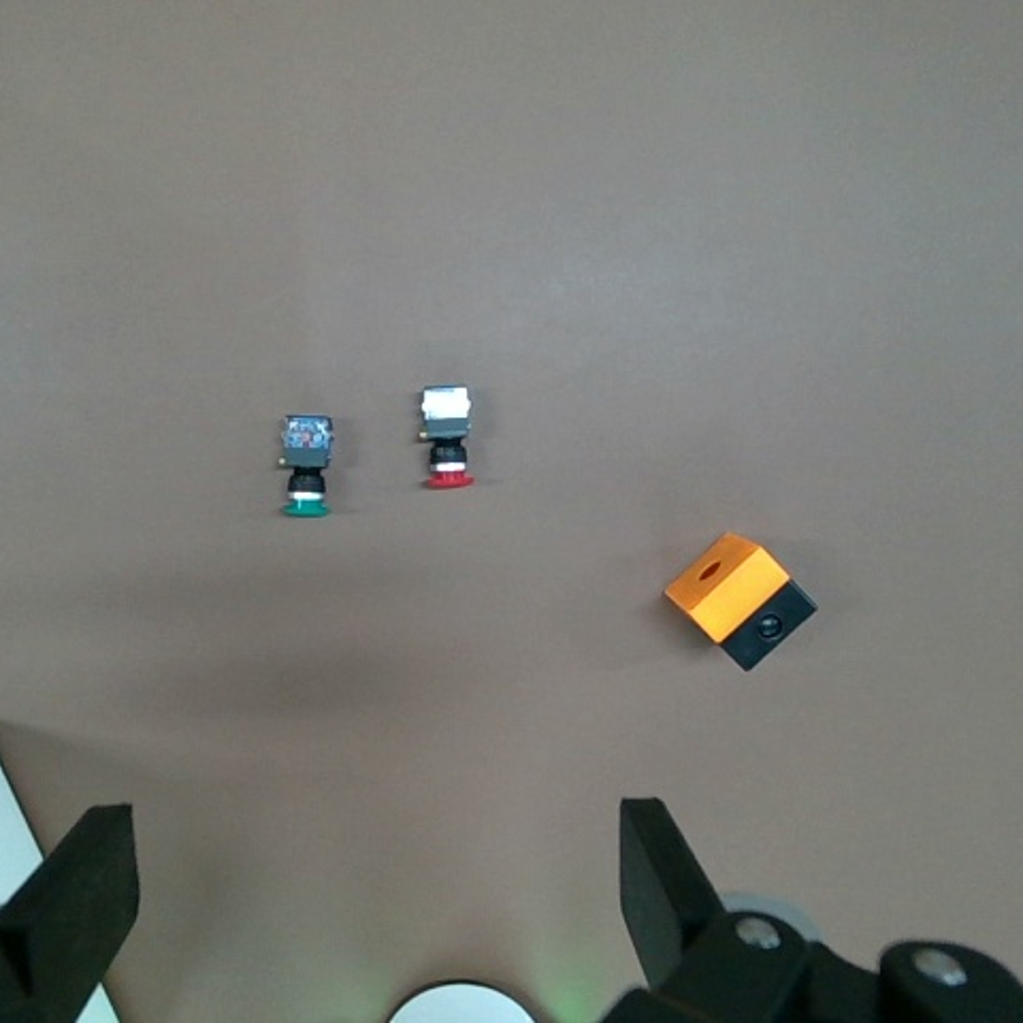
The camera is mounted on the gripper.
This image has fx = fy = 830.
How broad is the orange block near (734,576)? 2.8 in
